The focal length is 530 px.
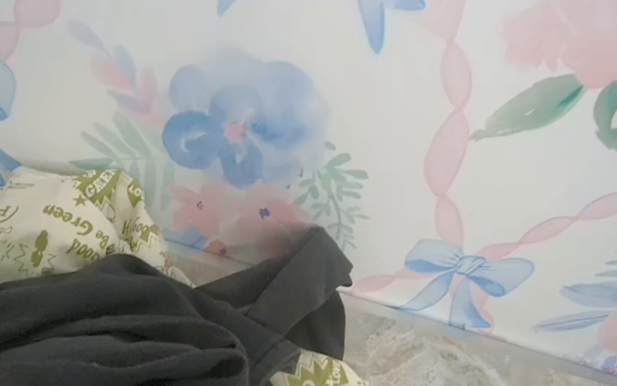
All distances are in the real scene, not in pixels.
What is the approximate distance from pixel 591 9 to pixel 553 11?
1.11 inches

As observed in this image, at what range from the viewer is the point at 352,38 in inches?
17.18

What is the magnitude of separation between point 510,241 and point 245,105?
32.2cm

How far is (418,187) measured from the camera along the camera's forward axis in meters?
0.54

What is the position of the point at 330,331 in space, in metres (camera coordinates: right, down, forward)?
(0.017, 0.126, 0.513)

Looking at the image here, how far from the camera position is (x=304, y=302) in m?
0.45

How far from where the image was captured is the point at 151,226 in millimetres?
474

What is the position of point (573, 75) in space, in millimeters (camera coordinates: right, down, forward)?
(211, -89, 474)

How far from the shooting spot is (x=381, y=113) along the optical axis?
0.48m

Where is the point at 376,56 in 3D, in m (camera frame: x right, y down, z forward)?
(0.051, -0.103, 0.447)

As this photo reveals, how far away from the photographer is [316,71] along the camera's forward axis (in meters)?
0.45

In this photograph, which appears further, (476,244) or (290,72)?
(476,244)

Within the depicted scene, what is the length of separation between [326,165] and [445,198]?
0.13m

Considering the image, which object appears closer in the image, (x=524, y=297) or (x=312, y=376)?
(x=312, y=376)

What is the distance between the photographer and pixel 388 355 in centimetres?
57.4

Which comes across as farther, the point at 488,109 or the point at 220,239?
the point at 220,239

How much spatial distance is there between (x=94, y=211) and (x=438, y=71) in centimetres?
30.1

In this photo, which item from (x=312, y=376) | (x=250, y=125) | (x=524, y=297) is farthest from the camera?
(x=524, y=297)

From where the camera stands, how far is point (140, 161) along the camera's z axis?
49.5cm

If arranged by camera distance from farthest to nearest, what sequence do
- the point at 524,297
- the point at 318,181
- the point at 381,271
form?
the point at 524,297 → the point at 381,271 → the point at 318,181

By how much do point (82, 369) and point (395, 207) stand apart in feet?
1.18

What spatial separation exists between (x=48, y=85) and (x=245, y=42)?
0.18 m

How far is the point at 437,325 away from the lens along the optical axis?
0.65 m
